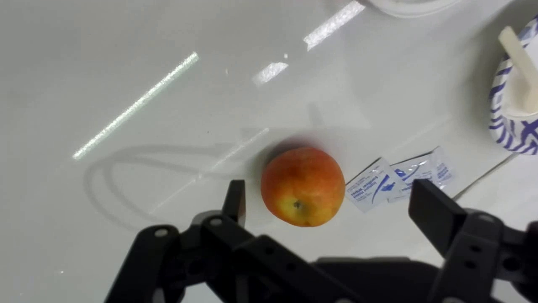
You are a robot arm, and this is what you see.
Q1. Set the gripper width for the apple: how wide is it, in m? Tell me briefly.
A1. 0.075 m or so.

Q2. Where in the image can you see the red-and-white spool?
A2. I don't see any red-and-white spool in this image.

